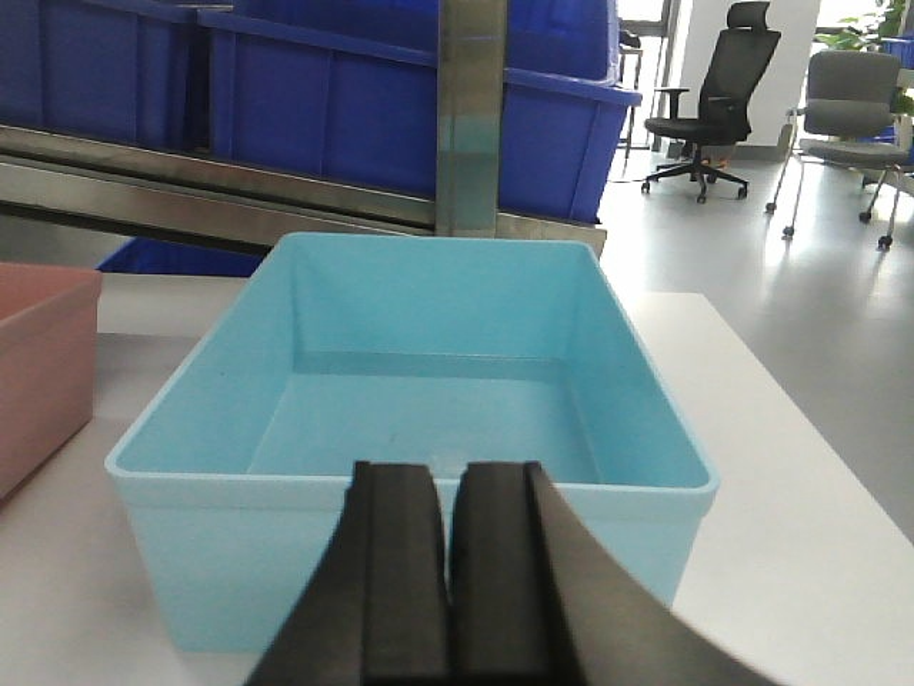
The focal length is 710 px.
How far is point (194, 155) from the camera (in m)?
0.772
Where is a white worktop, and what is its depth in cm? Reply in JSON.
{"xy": [771, 500], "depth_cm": 44.1}
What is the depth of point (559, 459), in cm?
46.2
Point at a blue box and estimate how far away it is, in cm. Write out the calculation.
Pixel: (202, 543)
Edge pixels: (104, 464), (667, 397)
Size in the image = √((667 - 104)² + (464 - 397)²) = 567 px
Physical size ≈ 25.0 cm
Depth = focal length · physical size / size in the image = 710 · 25.0 / 567 = 31.3 cm
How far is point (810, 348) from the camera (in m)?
2.096
